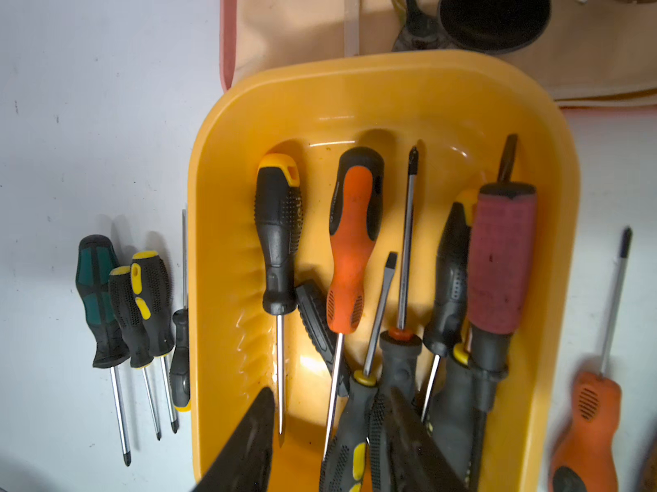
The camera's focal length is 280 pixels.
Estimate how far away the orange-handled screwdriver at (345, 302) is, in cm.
16.5
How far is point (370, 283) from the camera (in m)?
0.181
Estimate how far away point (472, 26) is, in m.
0.138
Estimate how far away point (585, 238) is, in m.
0.145
